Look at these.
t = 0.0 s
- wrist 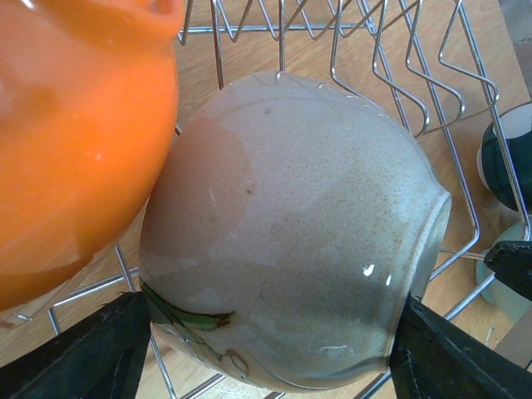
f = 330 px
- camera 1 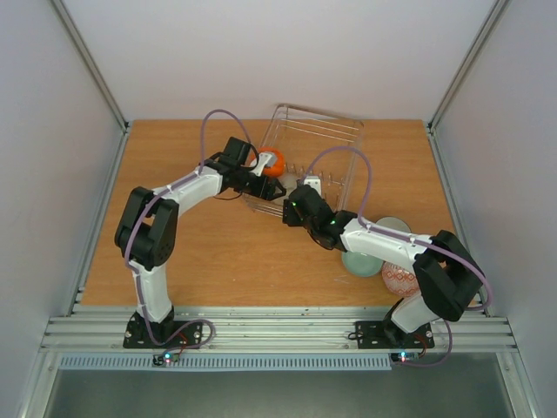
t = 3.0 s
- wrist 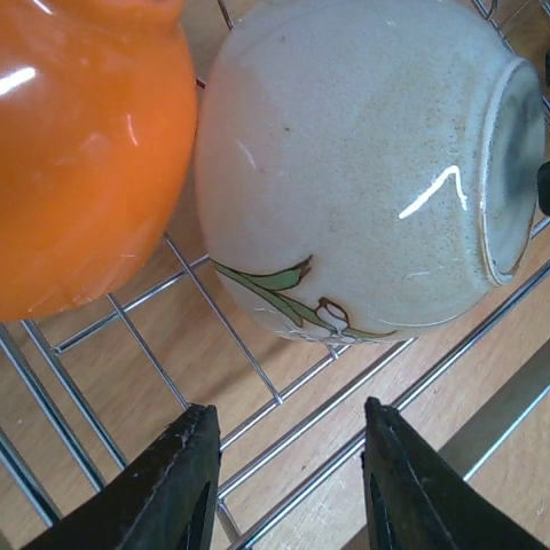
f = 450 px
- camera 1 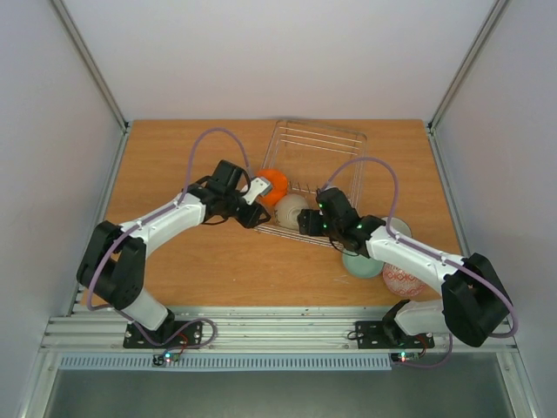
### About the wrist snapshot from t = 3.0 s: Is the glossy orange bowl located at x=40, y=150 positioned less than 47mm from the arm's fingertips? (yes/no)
No.

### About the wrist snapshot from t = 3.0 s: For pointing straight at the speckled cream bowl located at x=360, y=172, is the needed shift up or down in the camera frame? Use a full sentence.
For pointing at the speckled cream bowl located at x=360, y=172, the required shift in the wrist image is up.

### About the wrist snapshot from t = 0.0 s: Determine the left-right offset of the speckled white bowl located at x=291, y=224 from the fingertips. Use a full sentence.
The horizontal offset in the image from the tool tip to the speckled white bowl located at x=291, y=224 is 6mm right.

